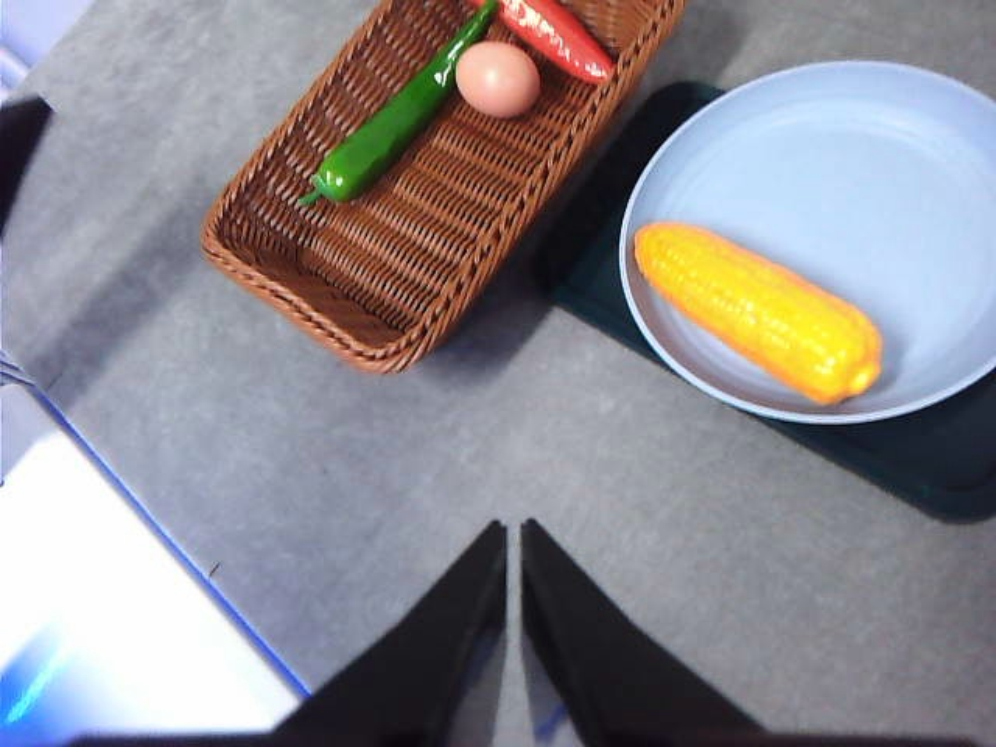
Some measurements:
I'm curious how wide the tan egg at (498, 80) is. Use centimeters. 5.3 cm
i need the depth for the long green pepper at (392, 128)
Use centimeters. 45.8 cm
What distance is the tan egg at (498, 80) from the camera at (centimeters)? 43.1 cm
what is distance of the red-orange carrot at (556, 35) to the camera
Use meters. 0.440 m
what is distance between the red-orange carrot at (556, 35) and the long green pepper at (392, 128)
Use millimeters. 118 mm
